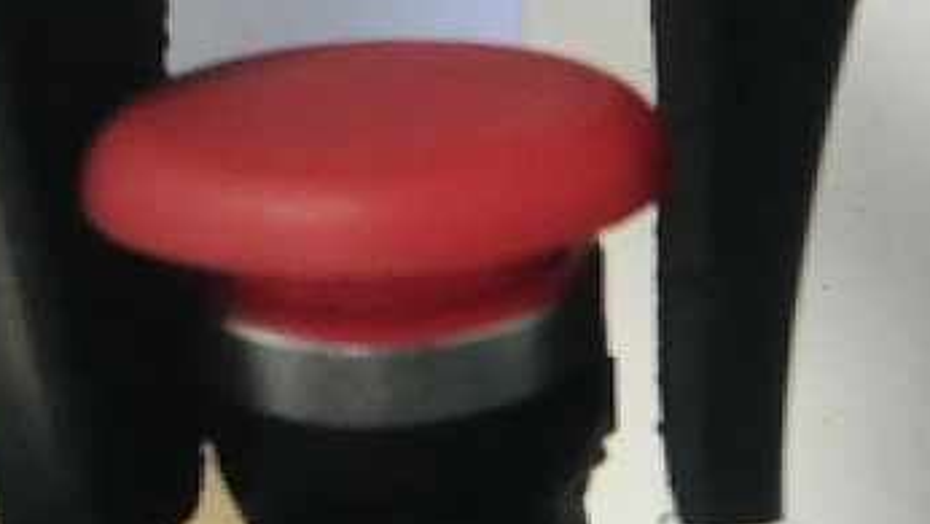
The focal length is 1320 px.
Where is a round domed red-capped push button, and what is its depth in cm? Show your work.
Location: (377, 192)
Endpoints: (84, 190), (654, 190)
Size in the image = 654 − 84 = 570 px
Actual size ≈ 3.5 cm
Distance = focal length × actual size / size in the image = 1320 × 3.5 / 570 = 8.1 cm
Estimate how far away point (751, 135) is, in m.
0.082
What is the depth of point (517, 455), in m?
0.089
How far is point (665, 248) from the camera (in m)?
0.088
